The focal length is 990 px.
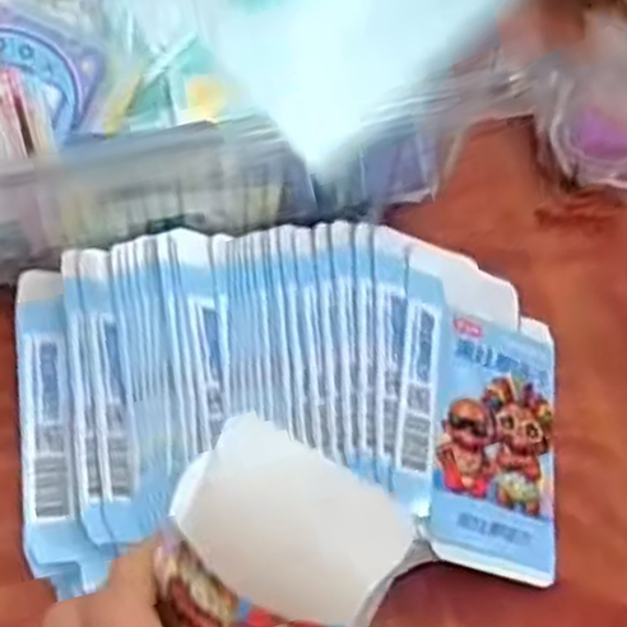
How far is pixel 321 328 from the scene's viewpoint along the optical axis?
43.7cm

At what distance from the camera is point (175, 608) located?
0.973 feet

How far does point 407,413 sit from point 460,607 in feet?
0.284

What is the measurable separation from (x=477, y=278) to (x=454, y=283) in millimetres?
18

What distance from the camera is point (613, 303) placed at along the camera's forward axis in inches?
19.70

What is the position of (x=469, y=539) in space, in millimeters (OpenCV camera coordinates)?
(66, 96, 413)

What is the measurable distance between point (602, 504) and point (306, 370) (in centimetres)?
14.9

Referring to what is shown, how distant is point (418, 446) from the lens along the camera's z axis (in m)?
0.421

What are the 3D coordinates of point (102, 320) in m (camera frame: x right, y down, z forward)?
(-0.089, 0.003, 0.420)

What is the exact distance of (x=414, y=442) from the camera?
1.383 feet

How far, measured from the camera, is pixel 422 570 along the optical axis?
1.397 ft

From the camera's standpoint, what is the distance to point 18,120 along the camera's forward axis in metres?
0.422

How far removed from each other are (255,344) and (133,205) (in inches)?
3.17

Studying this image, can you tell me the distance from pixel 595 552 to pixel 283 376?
6.30 inches

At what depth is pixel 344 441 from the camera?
16.27 inches

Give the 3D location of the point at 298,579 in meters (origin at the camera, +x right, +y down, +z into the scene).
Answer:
(-0.004, 0.078, 0.287)

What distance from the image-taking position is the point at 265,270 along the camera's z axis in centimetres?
44.5

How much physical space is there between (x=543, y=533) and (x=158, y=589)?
0.202 meters
